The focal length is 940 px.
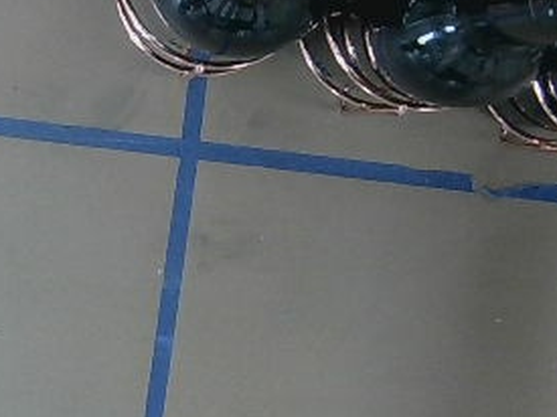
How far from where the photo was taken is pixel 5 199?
0.483 meters

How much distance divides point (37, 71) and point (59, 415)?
0.608ft

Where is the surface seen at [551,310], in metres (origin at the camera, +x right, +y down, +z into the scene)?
(0.147, 0.056, 0.540)

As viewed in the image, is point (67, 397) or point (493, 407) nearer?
point (67, 397)

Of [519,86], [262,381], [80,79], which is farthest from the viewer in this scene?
[262,381]

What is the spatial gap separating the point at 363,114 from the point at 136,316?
16.2cm

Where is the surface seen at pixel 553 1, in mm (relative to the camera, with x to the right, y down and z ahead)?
(74, -57, 273)

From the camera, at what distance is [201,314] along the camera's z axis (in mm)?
507

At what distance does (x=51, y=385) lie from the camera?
496 mm

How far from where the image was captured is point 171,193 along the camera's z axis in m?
0.498

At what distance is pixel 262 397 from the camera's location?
1.695ft

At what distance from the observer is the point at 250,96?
0.501 meters

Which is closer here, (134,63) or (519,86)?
(519,86)

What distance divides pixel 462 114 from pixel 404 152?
3.7cm

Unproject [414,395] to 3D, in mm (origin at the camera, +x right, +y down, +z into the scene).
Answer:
(73, 103, 531)

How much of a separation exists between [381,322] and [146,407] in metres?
0.136

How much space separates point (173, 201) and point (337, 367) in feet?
0.420

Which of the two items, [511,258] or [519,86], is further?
[511,258]

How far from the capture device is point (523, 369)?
541 mm

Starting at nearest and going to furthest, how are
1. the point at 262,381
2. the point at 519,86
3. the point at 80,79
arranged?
1. the point at 519,86
2. the point at 80,79
3. the point at 262,381

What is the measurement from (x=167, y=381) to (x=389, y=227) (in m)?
0.146

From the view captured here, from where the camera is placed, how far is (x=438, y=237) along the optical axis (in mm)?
526

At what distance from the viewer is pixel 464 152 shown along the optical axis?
1.719 ft
